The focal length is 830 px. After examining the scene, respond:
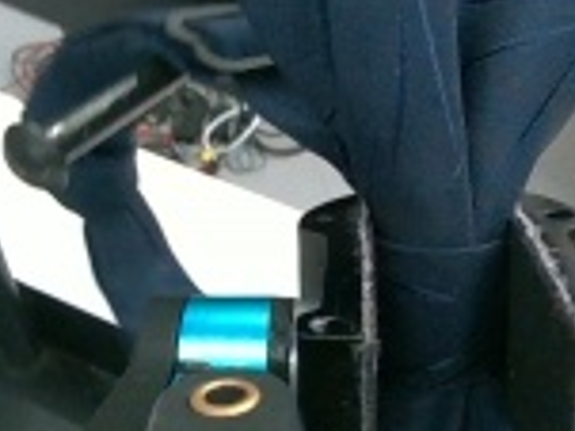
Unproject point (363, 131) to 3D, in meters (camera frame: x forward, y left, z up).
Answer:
(0.088, -0.008, 0.009)

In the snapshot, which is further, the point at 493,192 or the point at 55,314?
the point at 55,314

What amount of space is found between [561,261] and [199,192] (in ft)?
0.981

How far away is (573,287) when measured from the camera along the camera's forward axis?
8.1 cm

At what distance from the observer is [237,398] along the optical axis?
68 mm

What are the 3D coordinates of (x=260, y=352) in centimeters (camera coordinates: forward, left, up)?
(8.0, 0.2, -1.3)

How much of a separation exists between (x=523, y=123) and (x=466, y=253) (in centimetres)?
1.6

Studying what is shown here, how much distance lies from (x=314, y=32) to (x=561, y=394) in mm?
45

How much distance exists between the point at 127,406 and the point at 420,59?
0.144 ft

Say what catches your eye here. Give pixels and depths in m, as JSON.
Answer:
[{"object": "folded navy cloth", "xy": [439, 24], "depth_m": 0.083}]

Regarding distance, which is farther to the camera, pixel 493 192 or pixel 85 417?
pixel 85 417

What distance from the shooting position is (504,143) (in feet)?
0.296

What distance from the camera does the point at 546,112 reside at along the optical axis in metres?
0.090

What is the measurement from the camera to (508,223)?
0.312 ft

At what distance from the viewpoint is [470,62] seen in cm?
8.8

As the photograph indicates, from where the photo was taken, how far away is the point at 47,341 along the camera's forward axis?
11.48 inches

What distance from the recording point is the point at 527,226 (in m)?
0.093

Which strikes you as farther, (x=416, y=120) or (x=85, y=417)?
(x=85, y=417)
